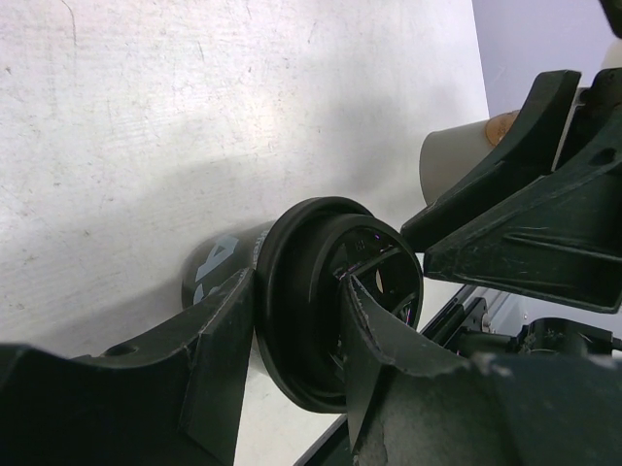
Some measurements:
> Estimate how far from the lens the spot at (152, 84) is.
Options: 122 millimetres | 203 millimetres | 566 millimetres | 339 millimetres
203 millimetres
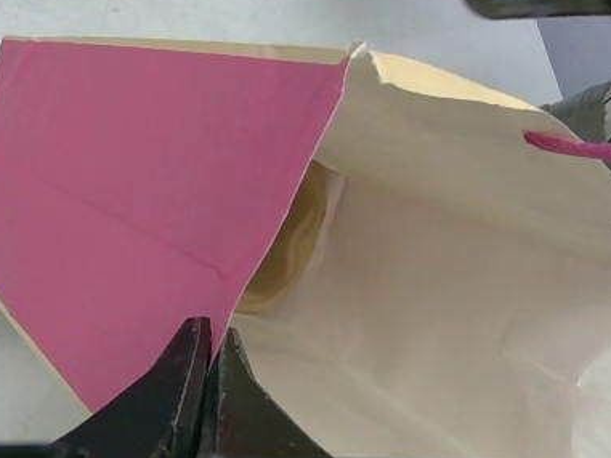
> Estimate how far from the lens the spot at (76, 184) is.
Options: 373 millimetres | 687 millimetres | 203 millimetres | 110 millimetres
203 millimetres
